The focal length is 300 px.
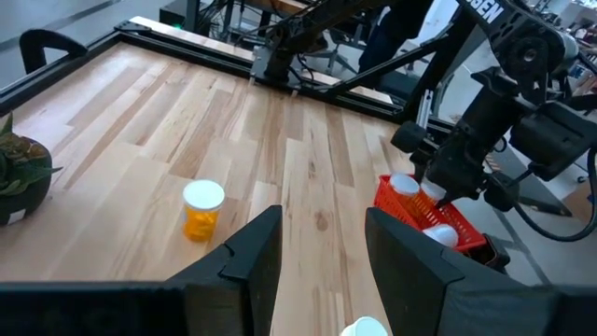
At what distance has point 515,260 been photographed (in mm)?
1968

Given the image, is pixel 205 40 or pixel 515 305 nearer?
pixel 515 305

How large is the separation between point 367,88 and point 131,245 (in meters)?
0.798

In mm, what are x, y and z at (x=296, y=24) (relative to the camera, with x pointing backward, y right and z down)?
(-642, -9, -312)

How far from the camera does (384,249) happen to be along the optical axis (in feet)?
0.287

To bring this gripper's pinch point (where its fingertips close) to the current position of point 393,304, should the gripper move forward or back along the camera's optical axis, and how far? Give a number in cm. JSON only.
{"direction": "back", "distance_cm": 2.7}

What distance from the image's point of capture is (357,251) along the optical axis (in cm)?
43.6

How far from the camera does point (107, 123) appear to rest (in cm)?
47.3

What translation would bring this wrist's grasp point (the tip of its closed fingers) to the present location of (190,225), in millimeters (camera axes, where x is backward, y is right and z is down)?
(-244, -139, 45)

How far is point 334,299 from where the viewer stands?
0.368m

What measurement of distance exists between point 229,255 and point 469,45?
801mm

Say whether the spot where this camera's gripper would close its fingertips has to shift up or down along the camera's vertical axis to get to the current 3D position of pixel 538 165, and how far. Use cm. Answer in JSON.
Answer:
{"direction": "up", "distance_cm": 2.5}

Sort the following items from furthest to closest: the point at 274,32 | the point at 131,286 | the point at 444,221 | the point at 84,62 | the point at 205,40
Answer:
the point at 205,40 → the point at 274,32 → the point at 84,62 → the point at 444,221 → the point at 131,286

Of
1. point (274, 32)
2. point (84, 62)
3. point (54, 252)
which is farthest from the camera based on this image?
point (274, 32)

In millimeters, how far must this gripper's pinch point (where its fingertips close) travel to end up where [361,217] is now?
397

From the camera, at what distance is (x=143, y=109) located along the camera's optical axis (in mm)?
525

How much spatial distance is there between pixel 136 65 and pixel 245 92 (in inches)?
9.05

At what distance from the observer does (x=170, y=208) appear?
39.2 cm

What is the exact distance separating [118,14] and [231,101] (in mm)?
3067

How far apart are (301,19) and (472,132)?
41.9 cm

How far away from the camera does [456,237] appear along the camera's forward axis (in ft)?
1.496

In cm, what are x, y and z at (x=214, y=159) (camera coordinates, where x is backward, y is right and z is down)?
(-48.7, -13.9, -1.9)

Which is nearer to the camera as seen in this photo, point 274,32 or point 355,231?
point 355,231

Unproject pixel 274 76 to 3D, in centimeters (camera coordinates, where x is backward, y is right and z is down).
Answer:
(-73.5, -6.2, -23.1)

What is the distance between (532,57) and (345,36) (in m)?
2.611

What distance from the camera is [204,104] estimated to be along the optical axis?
597 millimetres

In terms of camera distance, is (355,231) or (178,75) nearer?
(355,231)
